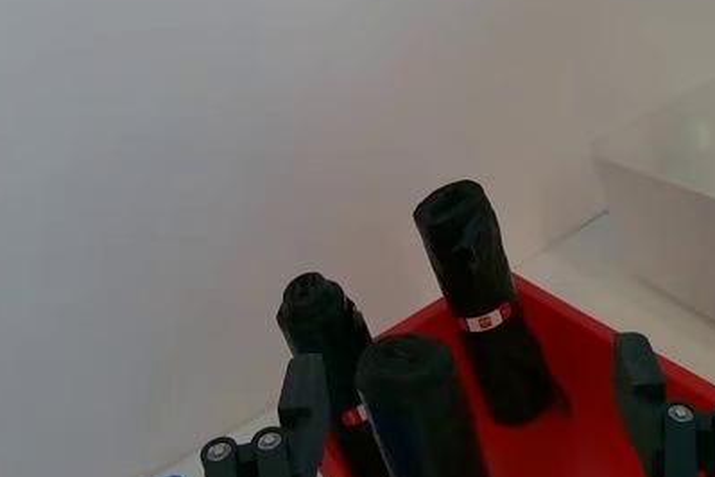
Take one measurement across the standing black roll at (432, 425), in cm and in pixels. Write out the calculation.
Real span ≈ 3.8 cm
Edge pixels: (378, 443), (470, 413)
Span in pixels = sqrt((470 - 378)^2 + (443 - 413)^2) = 97 px
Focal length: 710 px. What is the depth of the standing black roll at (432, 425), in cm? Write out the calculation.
Distance = focal length * real span / span in pixels = 710 * 3.8 / 97 = 27.8 cm
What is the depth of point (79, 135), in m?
0.436
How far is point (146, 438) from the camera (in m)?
0.490
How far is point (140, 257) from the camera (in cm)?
46.7
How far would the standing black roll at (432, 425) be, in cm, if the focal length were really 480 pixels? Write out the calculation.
Distance = focal length * real span / span in pixels = 480 * 3.8 / 97 = 18.8 cm
